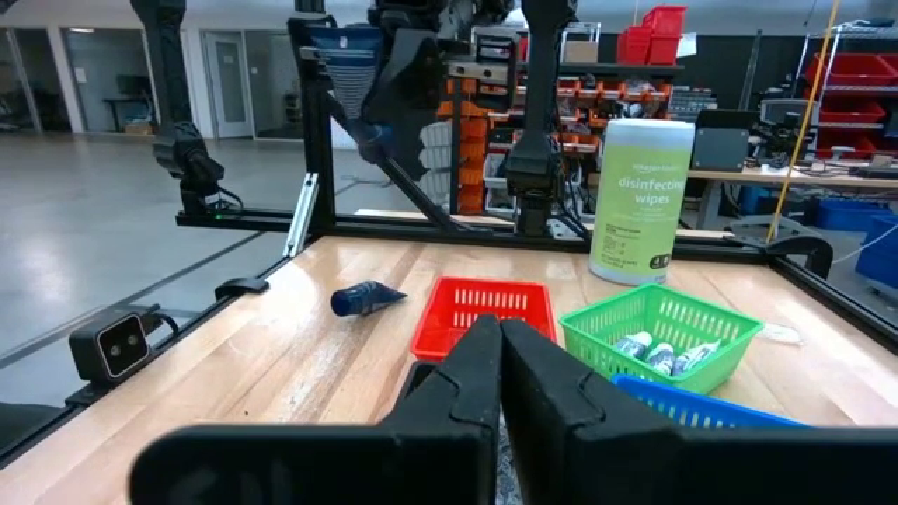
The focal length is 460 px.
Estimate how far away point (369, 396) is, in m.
0.388
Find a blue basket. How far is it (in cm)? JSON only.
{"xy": [696, 411], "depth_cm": 29.6}
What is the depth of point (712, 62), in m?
4.428
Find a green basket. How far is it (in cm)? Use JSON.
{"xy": [684, 321], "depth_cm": 46.3}
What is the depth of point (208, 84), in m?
4.610
